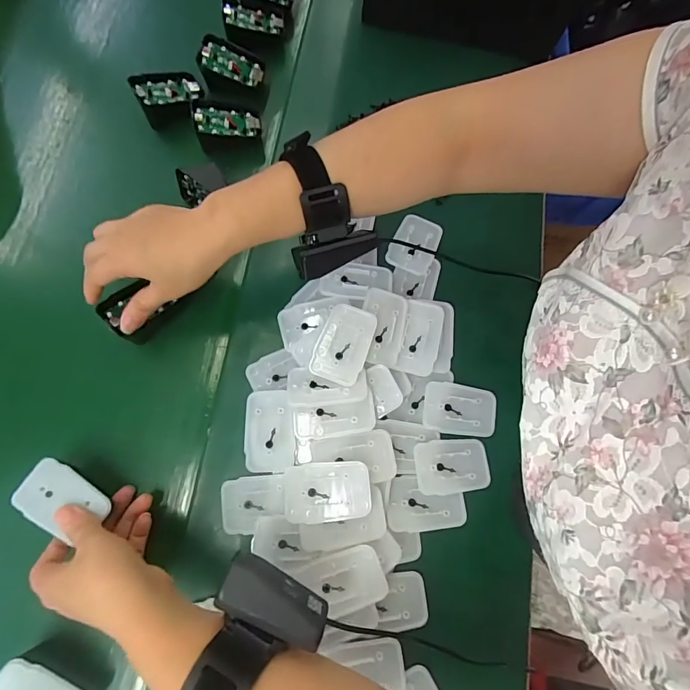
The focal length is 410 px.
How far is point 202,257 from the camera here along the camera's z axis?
312mm

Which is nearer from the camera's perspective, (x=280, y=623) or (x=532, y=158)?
(x=280, y=623)

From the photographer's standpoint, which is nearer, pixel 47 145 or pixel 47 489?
pixel 47 489

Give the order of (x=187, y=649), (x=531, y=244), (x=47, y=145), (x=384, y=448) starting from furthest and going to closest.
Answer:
(x=47, y=145)
(x=531, y=244)
(x=384, y=448)
(x=187, y=649)

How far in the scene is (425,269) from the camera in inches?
16.31

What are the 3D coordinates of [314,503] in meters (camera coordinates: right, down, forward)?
(-0.024, 0.127, 0.331)

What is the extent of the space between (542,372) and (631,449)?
6.4 cm

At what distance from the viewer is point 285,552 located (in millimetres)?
333

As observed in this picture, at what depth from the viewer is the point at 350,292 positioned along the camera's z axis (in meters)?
0.39

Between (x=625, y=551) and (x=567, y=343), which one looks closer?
(x=625, y=551)

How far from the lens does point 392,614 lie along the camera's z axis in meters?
0.34

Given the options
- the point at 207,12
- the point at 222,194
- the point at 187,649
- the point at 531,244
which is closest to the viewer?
the point at 187,649

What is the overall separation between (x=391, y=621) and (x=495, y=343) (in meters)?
0.27

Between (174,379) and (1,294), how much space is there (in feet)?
1.08

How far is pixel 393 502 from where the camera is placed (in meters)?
0.35

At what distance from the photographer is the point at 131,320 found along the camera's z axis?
34.6cm

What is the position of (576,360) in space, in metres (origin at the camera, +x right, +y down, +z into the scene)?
(0.138, 0.009, 0.244)

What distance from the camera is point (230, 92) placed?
456 mm

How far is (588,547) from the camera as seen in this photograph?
0.704 feet

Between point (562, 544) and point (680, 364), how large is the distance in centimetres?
11.2

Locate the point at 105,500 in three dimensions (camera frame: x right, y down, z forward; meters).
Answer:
(-0.192, 0.124, 0.330)

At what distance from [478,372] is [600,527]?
8.33 inches

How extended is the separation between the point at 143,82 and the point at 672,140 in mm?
469
